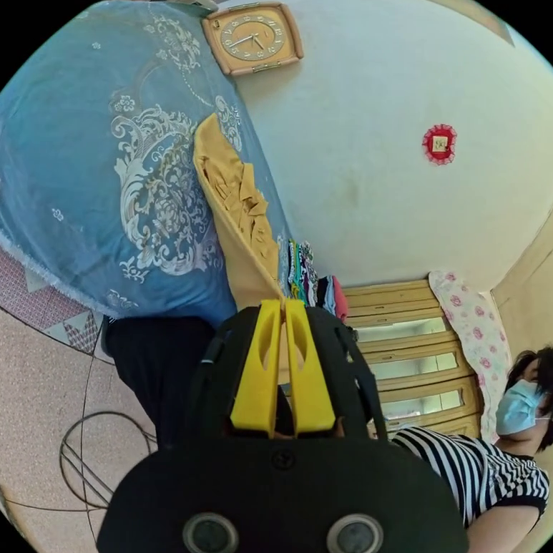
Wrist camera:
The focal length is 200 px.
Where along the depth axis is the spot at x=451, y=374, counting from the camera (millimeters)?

About 1285 millimeters.

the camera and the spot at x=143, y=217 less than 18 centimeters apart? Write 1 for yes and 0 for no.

0

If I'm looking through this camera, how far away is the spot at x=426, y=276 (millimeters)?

It's about 1910 millimeters away.

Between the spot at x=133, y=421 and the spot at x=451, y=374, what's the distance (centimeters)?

Close to 239.5 centimeters.

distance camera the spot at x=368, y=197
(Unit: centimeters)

Somewhere near 125.7 centimeters.

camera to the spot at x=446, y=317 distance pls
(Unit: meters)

Its depth is about 1.582 meters.

